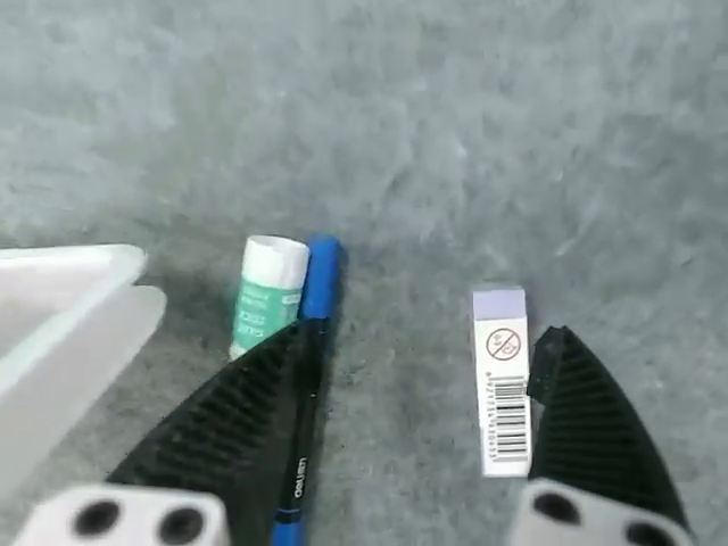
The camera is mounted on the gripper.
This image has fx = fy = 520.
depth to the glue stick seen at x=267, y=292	0.15 m
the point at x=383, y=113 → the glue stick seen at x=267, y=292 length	0.07 m
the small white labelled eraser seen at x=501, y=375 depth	0.15 m
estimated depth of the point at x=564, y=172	0.15 m
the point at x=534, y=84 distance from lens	0.15 m
